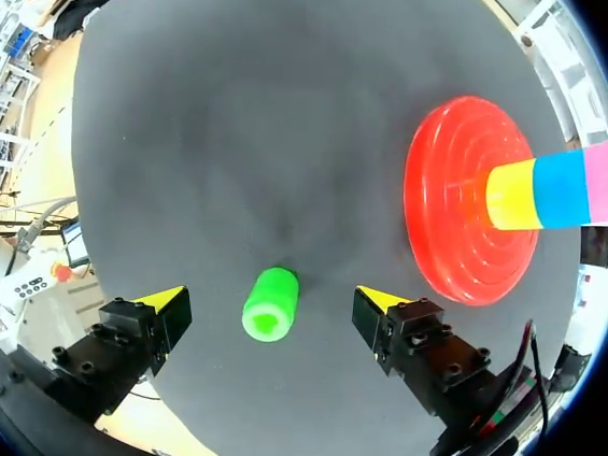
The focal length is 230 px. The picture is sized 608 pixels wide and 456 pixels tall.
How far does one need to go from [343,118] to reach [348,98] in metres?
0.02

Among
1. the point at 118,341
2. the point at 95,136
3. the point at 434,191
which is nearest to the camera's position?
the point at 118,341

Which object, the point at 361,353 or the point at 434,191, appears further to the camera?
the point at 361,353

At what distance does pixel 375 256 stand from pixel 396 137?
0.08m

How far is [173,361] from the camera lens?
5.85 inches

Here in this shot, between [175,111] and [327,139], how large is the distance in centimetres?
12.0

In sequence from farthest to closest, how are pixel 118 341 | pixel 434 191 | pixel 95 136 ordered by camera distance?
pixel 95 136, pixel 434 191, pixel 118 341

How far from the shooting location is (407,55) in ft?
0.45

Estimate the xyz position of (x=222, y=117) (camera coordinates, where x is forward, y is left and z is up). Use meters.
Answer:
(0.140, 0.057, 0.078)

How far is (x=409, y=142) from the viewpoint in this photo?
0.461ft

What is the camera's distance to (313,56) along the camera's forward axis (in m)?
0.14

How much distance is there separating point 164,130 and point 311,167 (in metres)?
0.12

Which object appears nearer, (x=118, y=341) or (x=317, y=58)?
(x=118, y=341)

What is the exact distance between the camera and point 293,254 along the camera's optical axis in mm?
144

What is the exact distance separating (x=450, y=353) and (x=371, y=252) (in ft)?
0.33

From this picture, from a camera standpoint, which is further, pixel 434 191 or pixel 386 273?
pixel 386 273

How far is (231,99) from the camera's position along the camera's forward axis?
0.459ft

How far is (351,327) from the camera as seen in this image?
0.14 m

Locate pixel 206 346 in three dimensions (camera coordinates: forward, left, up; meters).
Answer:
(0.147, 0.073, -0.094)

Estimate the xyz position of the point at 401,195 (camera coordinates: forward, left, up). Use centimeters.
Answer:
(14.2, -6.6, 2.1)

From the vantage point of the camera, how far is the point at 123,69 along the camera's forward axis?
13.7 cm

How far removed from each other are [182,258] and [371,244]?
0.13m

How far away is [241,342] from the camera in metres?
0.15
